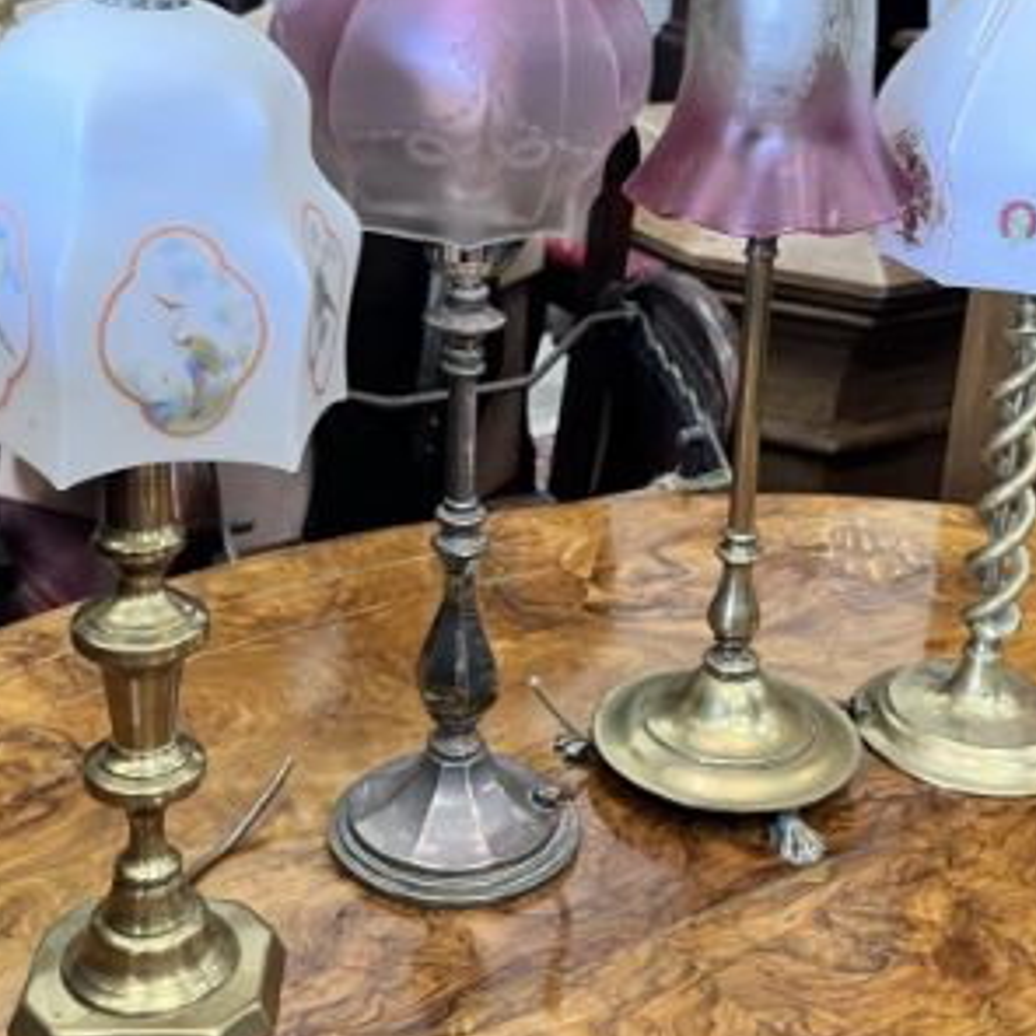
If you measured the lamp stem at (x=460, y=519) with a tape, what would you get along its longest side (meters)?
About 0.2 m
